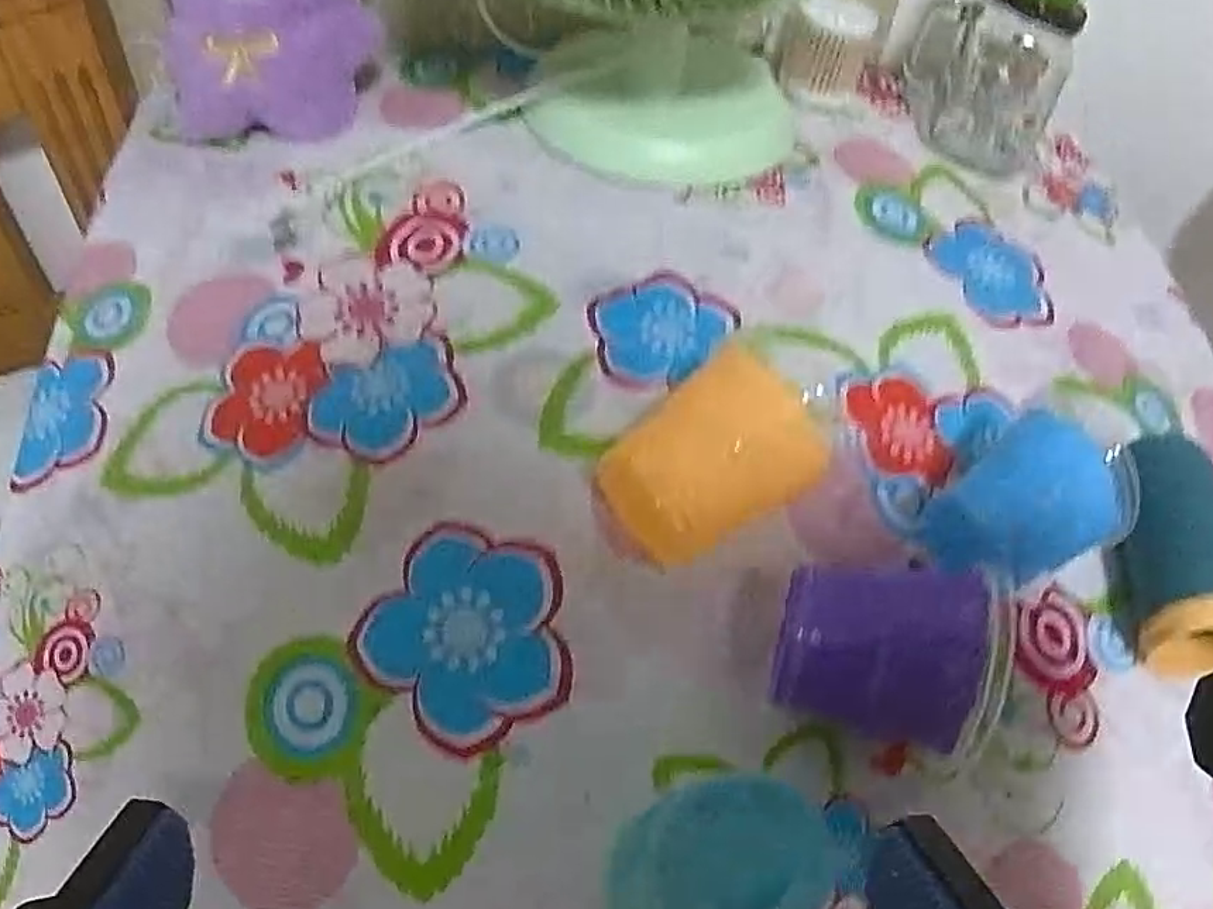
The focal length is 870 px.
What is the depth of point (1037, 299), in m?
0.442
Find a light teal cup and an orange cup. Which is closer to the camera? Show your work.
Light teal cup: pixel (721, 889), depth ≈ 22.5 cm
Orange cup: pixel (707, 467), depth ≈ 31.6 cm
Depths: 22.5 < 31.6
Closer: light teal cup
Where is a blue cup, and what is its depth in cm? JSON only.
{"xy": [1031, 502], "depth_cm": 31.0}
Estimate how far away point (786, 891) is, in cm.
22.3
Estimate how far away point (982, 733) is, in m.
0.323
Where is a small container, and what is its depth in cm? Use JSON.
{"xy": [827, 44], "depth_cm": 47.5}
